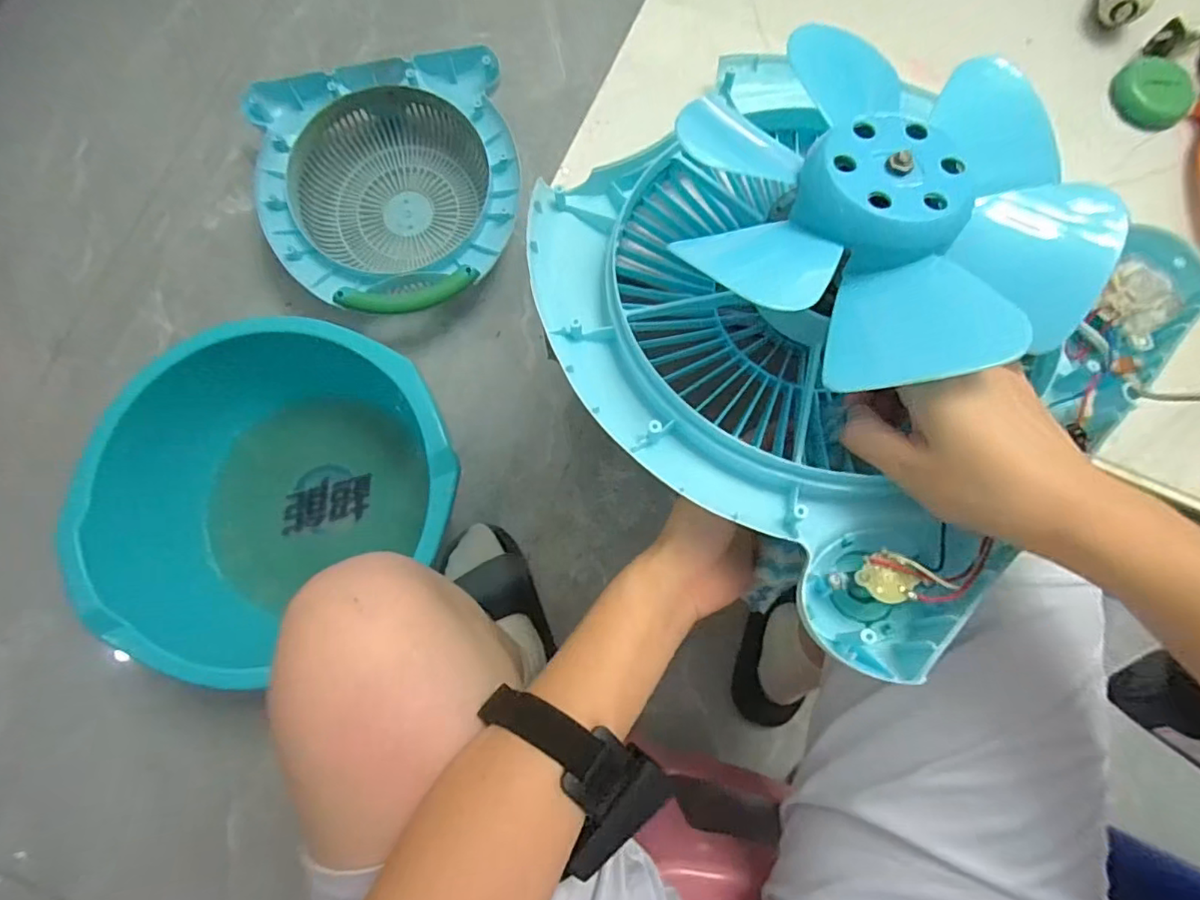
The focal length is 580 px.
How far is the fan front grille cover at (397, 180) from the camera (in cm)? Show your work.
Opposite edges: (253, 180), (520, 180)
True span ≈ 39.1 cm
Span in pixels = 520 − 253 = 267 px
Distance from the camera = focal length × true span ÷ span in pixels = 580 × 39.1 ÷ 267 = 84.9 cm
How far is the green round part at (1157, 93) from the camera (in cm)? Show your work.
Opposite edges: (1108, 93), (1197, 93)
True span ≈ 6.9 cm
Span in pixels = 1197 − 1108 = 89 px
Distance from the camera = focal length × true span ÷ span in pixels = 580 × 6.9 ÷ 89 = 45.0 cm
